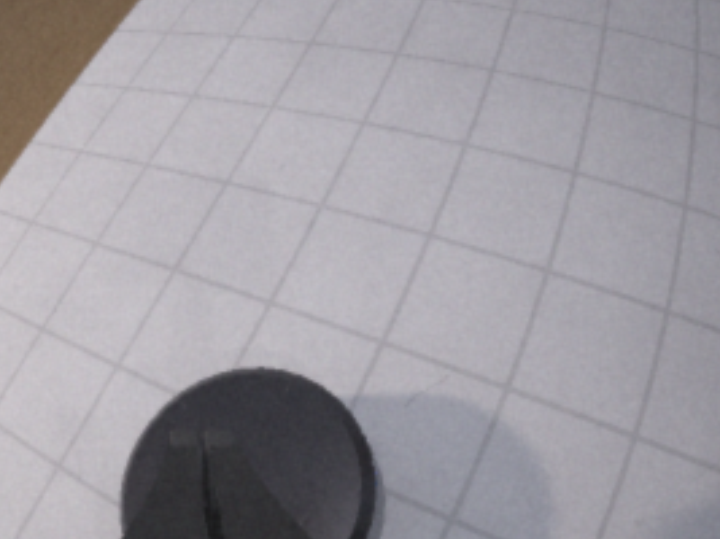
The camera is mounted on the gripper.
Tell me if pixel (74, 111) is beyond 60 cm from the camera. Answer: nope
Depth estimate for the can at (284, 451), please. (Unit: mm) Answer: Along the camera's viewing axis, the can at (284, 451) is 189 mm out.
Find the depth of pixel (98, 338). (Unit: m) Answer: Relative to the camera, pixel (98, 338) sits at a depth of 0.262 m.
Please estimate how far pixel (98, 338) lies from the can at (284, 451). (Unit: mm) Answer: Pixel (98, 338) and the can at (284, 451) sit about 120 mm from each other.
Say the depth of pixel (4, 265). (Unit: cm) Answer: In this image, the depth of pixel (4, 265) is roughly 29.5 cm.
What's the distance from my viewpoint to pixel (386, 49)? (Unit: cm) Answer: The camera sees pixel (386, 49) at a depth of 32.2 cm.
